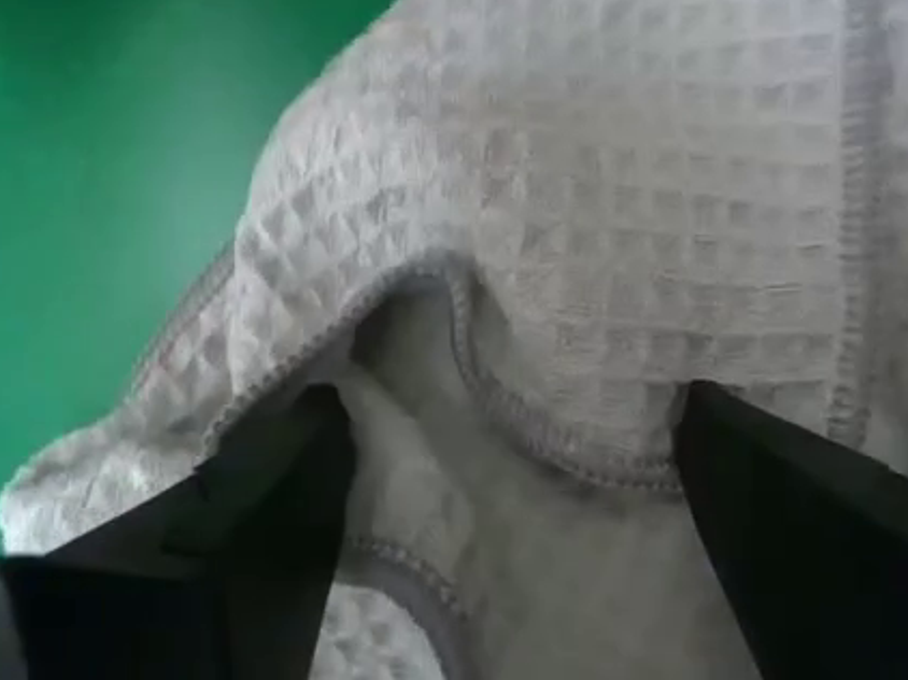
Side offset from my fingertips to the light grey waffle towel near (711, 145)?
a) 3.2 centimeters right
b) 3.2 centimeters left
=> a
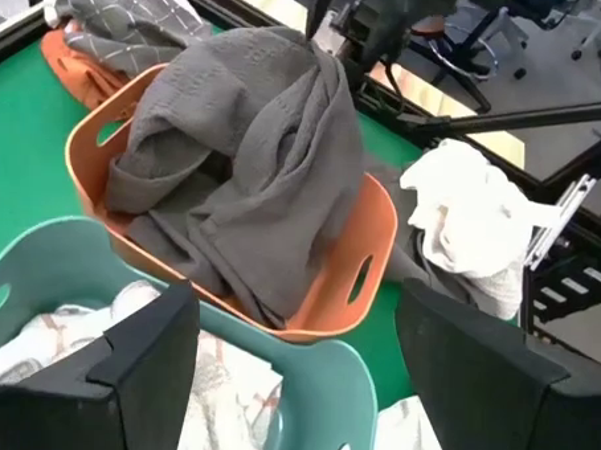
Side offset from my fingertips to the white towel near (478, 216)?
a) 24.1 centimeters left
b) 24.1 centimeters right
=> b
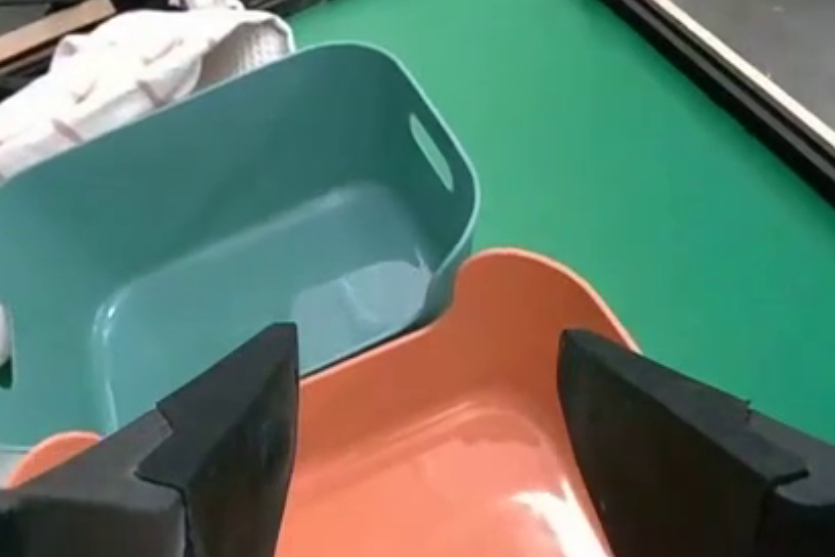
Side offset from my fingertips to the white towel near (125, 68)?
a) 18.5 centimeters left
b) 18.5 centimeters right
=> a
